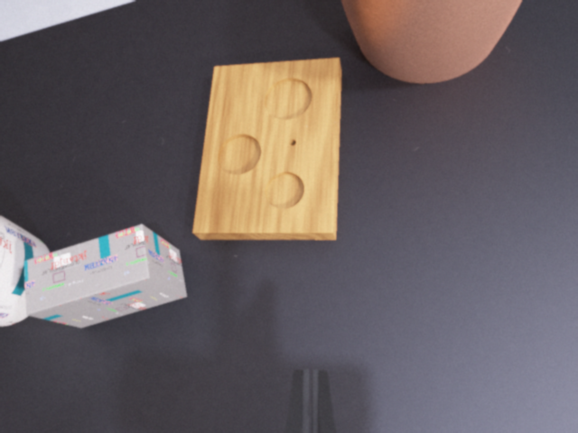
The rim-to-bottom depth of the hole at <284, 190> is 0.005 m.
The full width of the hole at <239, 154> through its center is 0.033 m.
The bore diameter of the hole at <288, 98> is 0.036 m.
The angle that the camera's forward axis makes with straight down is 23°.
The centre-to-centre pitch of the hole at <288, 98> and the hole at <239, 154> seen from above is 0.056 m.
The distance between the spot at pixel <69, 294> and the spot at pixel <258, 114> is 0.182 m.
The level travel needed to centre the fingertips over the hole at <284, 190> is 0.139 m.
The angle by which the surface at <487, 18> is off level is 85°.
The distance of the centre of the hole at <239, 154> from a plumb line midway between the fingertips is 0.181 m.
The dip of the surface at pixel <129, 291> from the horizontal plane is 90°.
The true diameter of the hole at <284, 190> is 0.028 m.
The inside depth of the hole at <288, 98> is 0.004 m.
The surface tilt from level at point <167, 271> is 90°.
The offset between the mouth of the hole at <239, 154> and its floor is 0.005 m.
